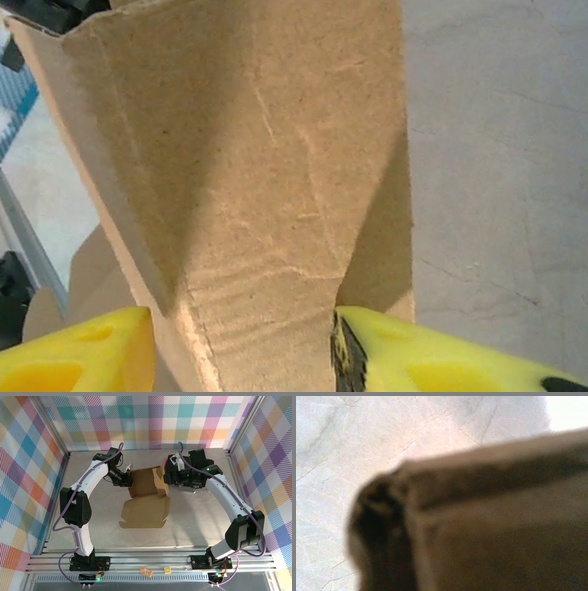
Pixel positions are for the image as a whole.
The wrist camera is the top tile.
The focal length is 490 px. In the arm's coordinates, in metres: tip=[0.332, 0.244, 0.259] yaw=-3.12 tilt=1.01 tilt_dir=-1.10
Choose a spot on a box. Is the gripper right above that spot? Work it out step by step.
Box: pixel (253, 95)
Where the gripper would land: (241, 332)
Offset right in the picture ≈ 0.020 m
Offset up in the picture ≈ 0.034 m
Picture right, in the arm's axes = (cos(yaw), sin(yaw)) = (cos(-3.12), sin(-3.12)) = (-1.000, -0.022)
Picture up, in the arm's axes = (-sin(yaw), cos(yaw)) = (0.022, -1.000)
Move = offset right × picture right + offset up × picture up = 0.020 × (-1.000, -0.022) + 0.034 × (0.022, -1.000) = (-0.019, -0.034) m
Goal = tip + move = (0.332, 0.244) + (-0.019, -0.034) = (0.313, 0.210) m
Distance to move = √((-0.019)² + (-0.034)²) = 0.039 m
Lined up (within 0.02 m)? 0.039 ≥ 0.02, so no
